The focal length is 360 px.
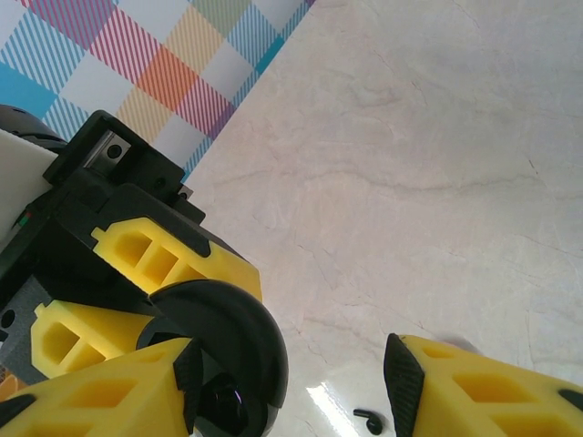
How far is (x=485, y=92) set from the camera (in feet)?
1.333

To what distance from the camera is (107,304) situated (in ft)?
0.463

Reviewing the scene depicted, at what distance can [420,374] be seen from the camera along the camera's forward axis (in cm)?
7.0

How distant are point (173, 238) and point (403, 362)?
0.253 ft

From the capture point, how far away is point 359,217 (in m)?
0.447

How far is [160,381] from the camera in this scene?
0.220 ft

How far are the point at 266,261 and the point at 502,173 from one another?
0.310m

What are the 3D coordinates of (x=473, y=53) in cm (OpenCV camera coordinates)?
(22.8, -20.5, 43.5)

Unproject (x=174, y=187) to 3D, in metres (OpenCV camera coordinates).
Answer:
(-0.051, -0.015, 0.163)

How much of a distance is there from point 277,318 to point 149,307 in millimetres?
312

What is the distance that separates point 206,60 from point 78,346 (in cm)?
68.4

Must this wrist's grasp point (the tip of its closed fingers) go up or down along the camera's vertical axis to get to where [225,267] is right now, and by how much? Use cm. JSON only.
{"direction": "up", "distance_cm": 2.0}

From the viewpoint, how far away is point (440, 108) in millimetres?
434

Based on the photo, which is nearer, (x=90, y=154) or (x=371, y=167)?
(x=90, y=154)

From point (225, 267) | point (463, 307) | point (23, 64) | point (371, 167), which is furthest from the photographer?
point (23, 64)

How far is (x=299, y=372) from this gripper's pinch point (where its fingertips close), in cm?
35.3

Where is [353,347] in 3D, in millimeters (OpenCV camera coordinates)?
(73, 139, 388)

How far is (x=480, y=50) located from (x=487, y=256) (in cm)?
26.0

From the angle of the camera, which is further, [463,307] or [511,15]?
[511,15]

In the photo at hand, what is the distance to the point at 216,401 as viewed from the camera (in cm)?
10.2

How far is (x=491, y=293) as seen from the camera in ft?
1.079

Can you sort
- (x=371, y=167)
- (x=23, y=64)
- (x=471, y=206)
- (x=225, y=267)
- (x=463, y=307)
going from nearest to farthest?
(x=225, y=267), (x=463, y=307), (x=471, y=206), (x=371, y=167), (x=23, y=64)

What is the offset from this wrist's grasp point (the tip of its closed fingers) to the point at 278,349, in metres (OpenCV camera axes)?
(-0.004, 0.000, 0.004)

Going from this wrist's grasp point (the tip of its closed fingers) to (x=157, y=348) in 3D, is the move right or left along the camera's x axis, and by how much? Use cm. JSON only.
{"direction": "left", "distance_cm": 3.1}

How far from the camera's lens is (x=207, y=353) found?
98 millimetres

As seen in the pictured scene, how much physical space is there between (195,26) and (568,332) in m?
0.701

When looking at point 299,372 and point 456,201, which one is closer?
point 456,201
